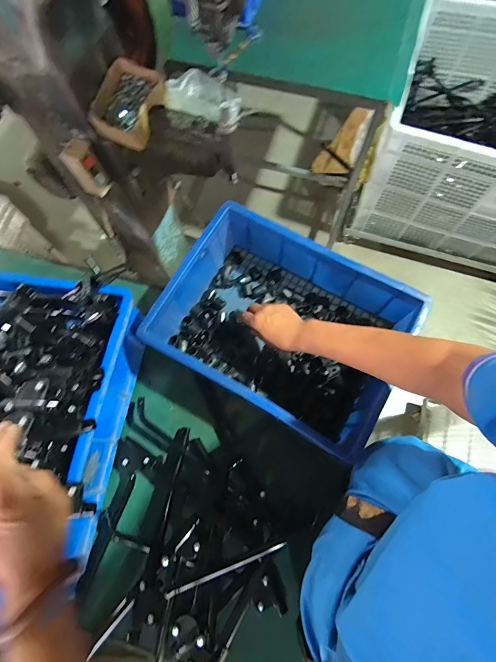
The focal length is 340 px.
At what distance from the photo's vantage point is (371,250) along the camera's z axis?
5.384 ft

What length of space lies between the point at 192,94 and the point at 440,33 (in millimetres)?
1261

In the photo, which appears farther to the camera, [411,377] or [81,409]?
[81,409]

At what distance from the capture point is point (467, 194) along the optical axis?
1181 millimetres

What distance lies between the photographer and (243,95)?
1.808m

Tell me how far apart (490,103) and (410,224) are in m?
0.652

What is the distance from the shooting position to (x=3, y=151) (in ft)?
6.199

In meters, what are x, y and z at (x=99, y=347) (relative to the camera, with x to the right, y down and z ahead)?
(-0.252, 0.027, 0.585)

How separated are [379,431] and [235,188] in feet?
4.295

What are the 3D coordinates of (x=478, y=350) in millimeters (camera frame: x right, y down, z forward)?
(259, 22, 387)

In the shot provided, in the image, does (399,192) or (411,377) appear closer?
(411,377)

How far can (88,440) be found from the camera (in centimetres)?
53.8

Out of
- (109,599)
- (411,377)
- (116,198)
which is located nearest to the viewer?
(411,377)

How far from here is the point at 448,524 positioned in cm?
27.0

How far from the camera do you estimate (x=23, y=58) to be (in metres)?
0.586

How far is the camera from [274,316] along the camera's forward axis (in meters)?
0.591

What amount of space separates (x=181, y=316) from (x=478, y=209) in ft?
3.731

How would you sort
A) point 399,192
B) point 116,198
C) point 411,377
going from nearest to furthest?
point 411,377 < point 116,198 < point 399,192

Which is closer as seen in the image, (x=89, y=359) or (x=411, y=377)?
(x=411, y=377)

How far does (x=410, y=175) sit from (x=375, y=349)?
104.7 centimetres

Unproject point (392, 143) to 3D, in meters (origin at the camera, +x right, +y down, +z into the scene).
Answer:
(0.480, -0.625, 1.145)

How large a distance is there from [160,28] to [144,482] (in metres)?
0.951

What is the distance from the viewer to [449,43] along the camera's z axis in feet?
4.442
